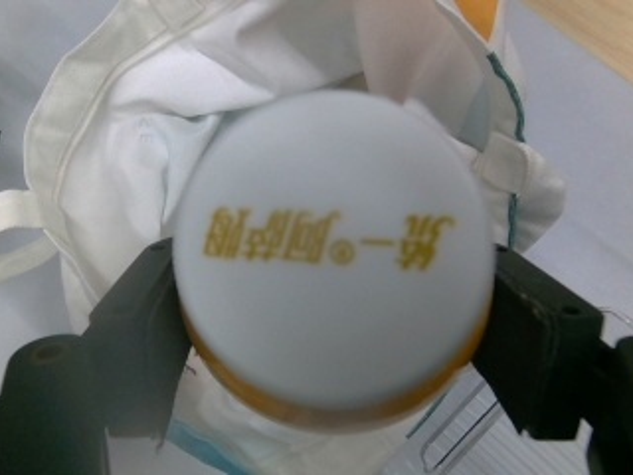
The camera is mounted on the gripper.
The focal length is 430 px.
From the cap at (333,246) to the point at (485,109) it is 178 millimeters.
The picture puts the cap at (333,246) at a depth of 74 millimeters.
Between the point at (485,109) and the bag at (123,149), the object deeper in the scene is the bag at (123,149).
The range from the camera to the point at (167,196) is 246 millimeters.
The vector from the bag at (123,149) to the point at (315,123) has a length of 225 millimeters.
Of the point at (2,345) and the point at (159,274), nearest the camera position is the point at (159,274).
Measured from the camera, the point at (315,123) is 81 millimeters away.
